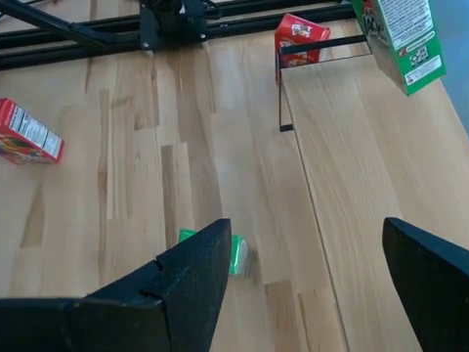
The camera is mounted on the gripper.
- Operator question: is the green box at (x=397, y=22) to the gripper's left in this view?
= No.
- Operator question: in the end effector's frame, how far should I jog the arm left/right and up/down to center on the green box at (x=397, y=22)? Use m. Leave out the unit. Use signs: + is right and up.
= (0.092, 0.085)
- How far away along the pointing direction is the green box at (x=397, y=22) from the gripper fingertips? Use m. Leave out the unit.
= 0.211
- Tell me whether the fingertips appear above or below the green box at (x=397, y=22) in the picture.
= Below.
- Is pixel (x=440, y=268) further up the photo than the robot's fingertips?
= No.
